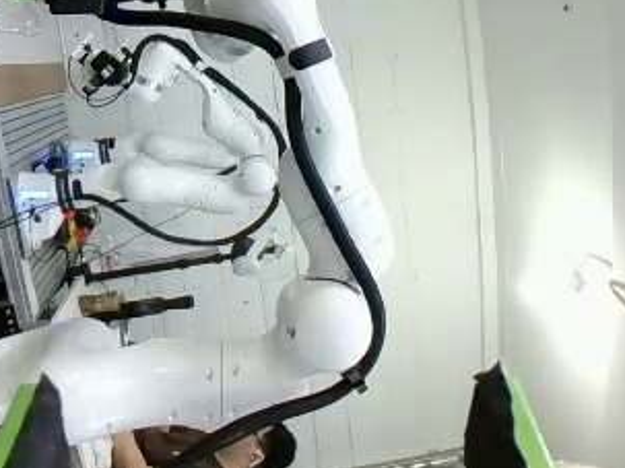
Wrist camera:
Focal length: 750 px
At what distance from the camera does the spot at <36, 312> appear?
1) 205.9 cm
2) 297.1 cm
1
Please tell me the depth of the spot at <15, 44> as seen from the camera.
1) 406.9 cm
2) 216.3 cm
2
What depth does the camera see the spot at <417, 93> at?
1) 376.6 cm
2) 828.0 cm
1
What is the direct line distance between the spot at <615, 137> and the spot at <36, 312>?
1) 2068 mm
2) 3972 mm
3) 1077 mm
1
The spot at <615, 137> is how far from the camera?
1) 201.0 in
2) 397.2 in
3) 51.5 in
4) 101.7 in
4
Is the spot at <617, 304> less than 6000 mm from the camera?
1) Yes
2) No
1
